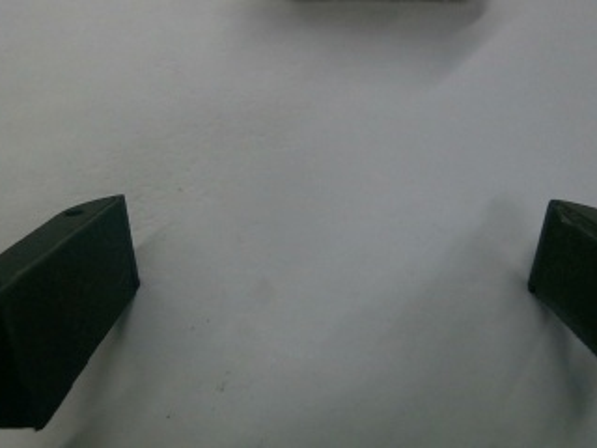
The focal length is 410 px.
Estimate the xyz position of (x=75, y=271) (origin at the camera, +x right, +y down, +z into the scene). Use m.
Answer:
(-0.037, 0.008, 0.067)

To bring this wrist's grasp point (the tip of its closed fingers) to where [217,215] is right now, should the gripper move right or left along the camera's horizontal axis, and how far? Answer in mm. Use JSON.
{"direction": "left", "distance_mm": 28}

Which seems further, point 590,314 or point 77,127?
point 77,127

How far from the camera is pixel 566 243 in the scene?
7.5 centimetres

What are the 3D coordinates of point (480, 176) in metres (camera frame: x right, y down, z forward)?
(0.050, -0.013, 0.109)

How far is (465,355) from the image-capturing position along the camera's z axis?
0.292ft

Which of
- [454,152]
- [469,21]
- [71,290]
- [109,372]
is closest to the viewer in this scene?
[71,290]

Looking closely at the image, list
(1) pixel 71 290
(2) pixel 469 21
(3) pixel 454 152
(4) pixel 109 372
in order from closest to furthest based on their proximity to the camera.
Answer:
(1) pixel 71 290 → (4) pixel 109 372 → (3) pixel 454 152 → (2) pixel 469 21

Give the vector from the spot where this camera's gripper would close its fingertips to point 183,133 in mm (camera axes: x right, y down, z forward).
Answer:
(-39, -21, 6)

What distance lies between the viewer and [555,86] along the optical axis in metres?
0.12

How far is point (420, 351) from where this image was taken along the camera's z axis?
0.09 m

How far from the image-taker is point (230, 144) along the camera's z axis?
11.3cm

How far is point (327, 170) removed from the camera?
0.358 feet

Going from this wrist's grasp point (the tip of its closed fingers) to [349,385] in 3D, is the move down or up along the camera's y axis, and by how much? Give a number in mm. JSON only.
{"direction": "down", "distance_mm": 39}

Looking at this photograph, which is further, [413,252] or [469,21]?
[469,21]

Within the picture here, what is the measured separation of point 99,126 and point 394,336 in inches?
3.81

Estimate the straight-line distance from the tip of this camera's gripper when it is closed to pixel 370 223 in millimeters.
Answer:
13

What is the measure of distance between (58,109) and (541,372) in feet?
0.47

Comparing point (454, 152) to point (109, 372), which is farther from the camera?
point (454, 152)

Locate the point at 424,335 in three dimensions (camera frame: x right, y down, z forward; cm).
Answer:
(2.9, 2.5, 9.1)

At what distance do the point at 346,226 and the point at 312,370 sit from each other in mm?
35

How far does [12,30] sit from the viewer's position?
13.0cm

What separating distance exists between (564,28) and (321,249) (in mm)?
117

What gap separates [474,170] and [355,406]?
69mm

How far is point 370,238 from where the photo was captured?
101 millimetres

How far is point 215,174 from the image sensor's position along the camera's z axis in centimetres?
10.8
